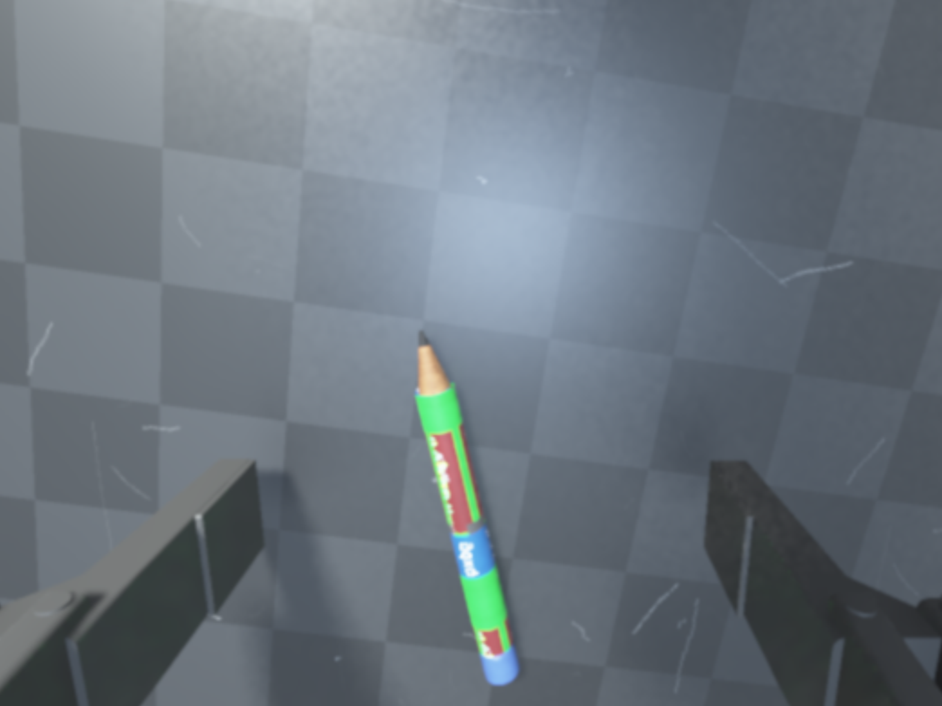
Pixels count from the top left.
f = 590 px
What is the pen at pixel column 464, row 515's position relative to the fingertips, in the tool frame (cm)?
Left: 0.5 centimetres; down: 0.5 centimetres; forward: 0.3 centimetres
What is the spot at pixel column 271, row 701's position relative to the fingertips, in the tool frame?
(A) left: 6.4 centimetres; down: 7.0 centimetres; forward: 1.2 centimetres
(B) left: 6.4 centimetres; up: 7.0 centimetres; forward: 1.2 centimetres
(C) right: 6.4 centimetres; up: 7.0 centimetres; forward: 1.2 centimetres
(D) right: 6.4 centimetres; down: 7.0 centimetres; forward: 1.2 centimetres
A
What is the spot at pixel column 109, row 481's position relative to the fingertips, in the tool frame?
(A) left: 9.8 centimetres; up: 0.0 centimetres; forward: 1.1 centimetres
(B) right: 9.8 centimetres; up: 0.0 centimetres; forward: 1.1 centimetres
A
